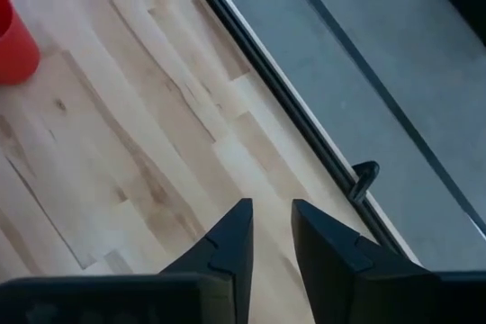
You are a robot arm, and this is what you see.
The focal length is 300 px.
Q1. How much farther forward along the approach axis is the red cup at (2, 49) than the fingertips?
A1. around 0.238 m

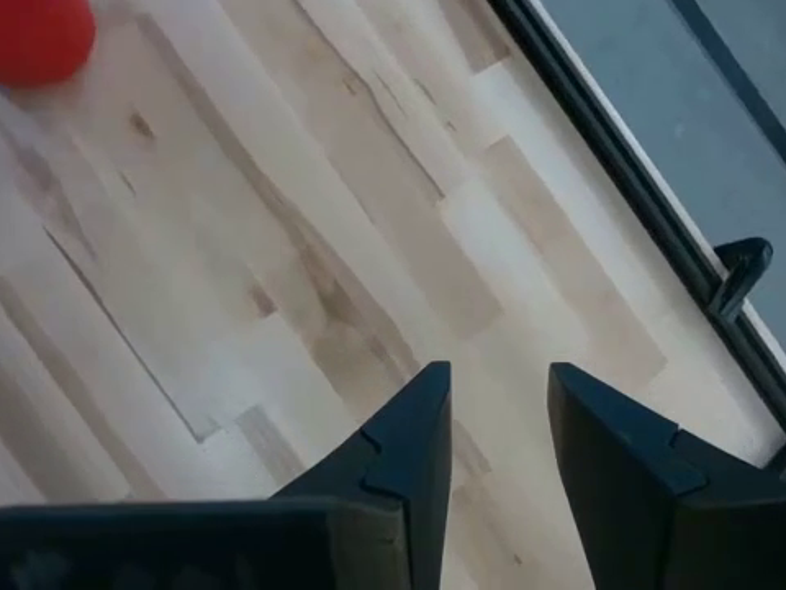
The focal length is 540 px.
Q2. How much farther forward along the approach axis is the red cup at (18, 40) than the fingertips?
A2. around 0.233 m

